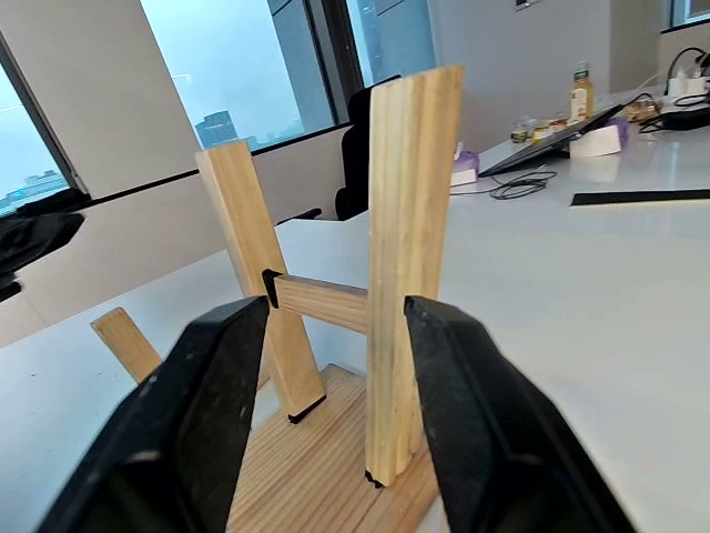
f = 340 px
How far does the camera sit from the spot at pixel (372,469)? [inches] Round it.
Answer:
8 inches
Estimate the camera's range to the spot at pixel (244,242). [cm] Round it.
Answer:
24 centimetres
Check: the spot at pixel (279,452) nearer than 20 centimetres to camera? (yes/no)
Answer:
no
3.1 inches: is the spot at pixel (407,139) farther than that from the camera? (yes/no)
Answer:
yes
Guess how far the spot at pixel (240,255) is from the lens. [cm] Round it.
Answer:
24 centimetres
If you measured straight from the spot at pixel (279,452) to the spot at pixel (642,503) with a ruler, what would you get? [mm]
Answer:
218 millimetres
